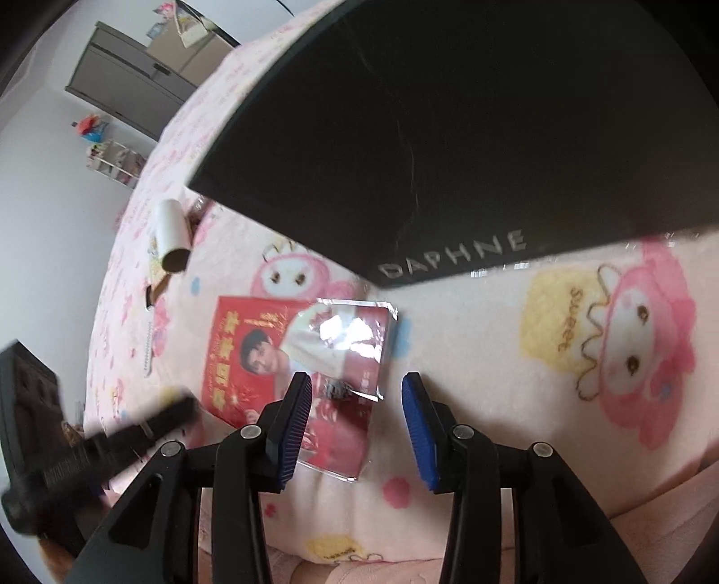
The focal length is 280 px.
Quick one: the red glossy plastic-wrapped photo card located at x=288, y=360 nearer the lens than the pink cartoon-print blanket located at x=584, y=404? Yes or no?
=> no
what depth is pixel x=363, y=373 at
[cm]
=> approximately 13.2 centimetres
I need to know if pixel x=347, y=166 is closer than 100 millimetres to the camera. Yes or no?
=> yes
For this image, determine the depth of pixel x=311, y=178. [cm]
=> approximately 7.8 centimetres
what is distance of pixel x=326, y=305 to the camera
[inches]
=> approximately 5.9 inches
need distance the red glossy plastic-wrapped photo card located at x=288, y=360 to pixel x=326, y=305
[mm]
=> approximately 38 millimetres
